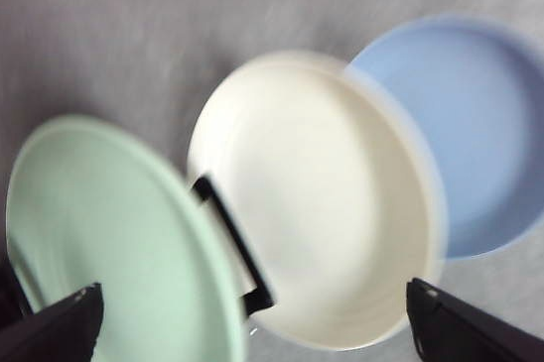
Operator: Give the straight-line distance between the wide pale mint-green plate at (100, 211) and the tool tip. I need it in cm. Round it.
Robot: approx 16 centimeters
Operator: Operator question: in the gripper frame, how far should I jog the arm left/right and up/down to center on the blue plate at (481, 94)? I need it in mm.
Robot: It's 179 millimeters right and 28 millimeters up in the gripper's frame.
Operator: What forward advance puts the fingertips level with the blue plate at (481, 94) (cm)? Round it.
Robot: The blue plate at (481, 94): 25 centimeters.
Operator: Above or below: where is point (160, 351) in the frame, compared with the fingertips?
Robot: In the frame, point (160, 351) is below the fingertips.
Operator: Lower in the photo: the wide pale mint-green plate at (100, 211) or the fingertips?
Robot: The fingertips are lower in the photo.
